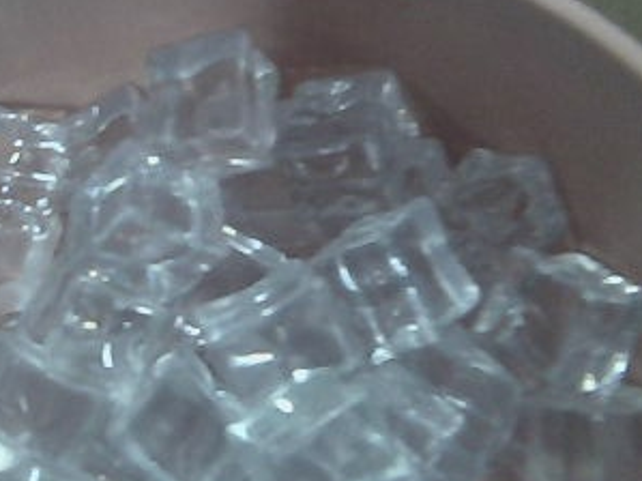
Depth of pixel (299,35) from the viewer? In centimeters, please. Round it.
19
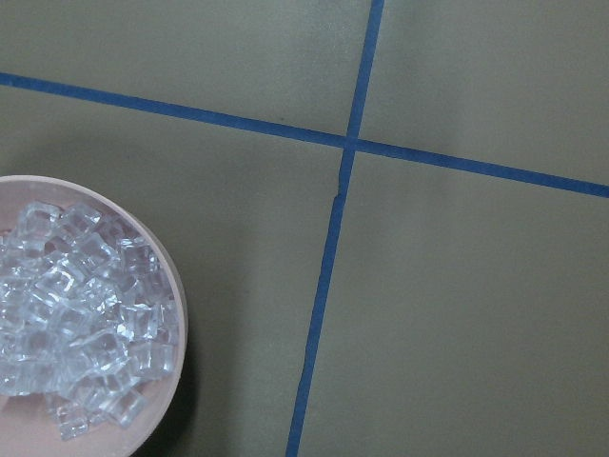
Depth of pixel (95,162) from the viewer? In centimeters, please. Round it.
37
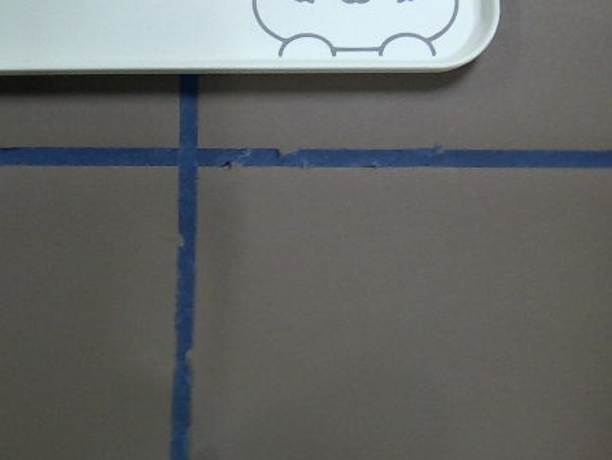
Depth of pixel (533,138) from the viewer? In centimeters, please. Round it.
35
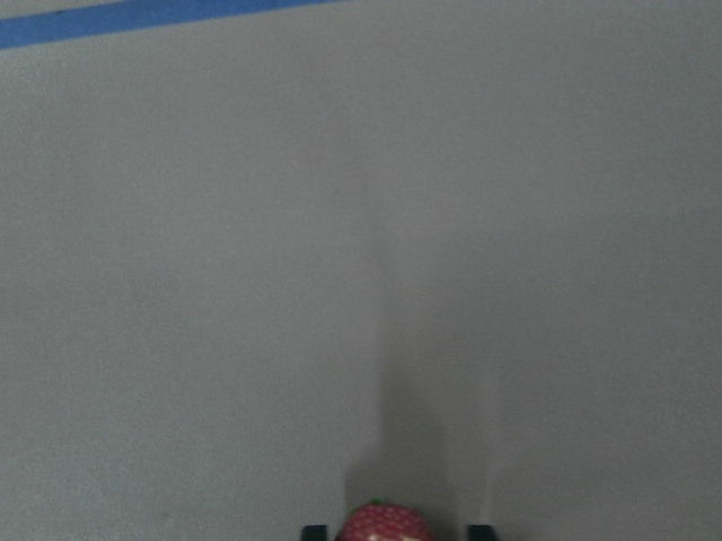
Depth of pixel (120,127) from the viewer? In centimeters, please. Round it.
17
